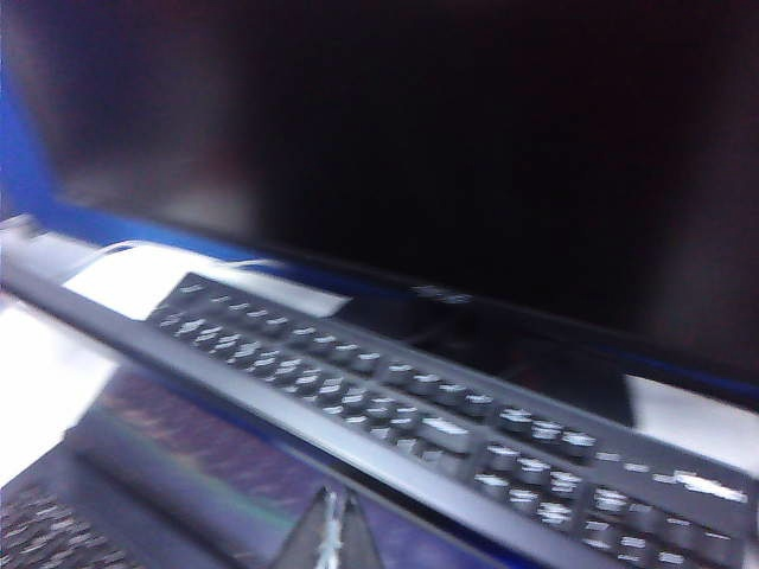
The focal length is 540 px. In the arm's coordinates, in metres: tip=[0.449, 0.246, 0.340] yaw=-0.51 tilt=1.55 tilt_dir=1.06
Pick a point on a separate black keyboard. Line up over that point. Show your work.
Separate black keyboard: at (391, 403)
Going straight down, the gripper lands: below the image
Error right in the image ≈ 0.005 m
Error up in the image ≈ 0.208 m
Image right, in the arm's axes = (cos(yaw), sin(yaw)) = (cos(-0.51), sin(-0.51)) = (0.873, -0.488)
Image up, in the arm's axes = (-sin(yaw), cos(yaw)) = (0.488, 0.873)
Move = error right · image right + error up · image up = 0.005 · (0.873, -0.488) + 0.208 · (0.488, 0.873) = (0.106, 0.179) m
New position = tip + move = (0.449, 0.246) + (0.106, 0.179) = (0.555, 0.425) m
Length of the move = √(0.106² + 0.179²) = 0.208 m
Already lined up (within 0.02 m)? 0.208 ≥ 0.02, so no
